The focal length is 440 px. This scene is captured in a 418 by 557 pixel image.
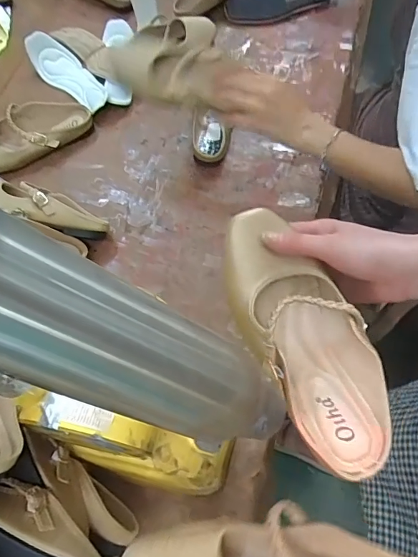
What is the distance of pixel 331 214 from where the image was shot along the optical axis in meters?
0.787

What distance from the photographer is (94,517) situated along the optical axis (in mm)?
413

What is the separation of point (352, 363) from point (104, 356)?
0.737ft

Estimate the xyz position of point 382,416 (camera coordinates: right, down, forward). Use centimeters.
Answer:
(12.4, 9.9, 31.3)

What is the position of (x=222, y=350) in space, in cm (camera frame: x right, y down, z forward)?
(0.7, 3.8, 23.2)

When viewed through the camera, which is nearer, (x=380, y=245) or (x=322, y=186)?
(x=380, y=245)

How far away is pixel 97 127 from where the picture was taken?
2.411 ft

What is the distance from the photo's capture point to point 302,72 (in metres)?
0.811

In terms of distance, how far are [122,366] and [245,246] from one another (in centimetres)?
21.8

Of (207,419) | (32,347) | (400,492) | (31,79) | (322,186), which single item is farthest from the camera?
(31,79)

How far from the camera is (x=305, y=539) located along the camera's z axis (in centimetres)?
32.4

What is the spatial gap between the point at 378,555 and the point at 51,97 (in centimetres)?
79.5

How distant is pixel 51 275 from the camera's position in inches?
6.60

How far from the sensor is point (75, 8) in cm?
86.3

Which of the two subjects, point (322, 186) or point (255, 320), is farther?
point (322, 186)

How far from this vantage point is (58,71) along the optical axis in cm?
77.9

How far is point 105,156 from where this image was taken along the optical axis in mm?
723

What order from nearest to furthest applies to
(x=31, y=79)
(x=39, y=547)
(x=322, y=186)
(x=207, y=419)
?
1. (x=207, y=419)
2. (x=39, y=547)
3. (x=322, y=186)
4. (x=31, y=79)

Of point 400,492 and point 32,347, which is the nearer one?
point 32,347

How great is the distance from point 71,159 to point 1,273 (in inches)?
24.07

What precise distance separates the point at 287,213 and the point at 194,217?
0.481ft

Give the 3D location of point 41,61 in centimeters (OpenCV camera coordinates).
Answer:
(-29.8, -38.4, 77.6)

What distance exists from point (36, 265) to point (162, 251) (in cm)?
48.9
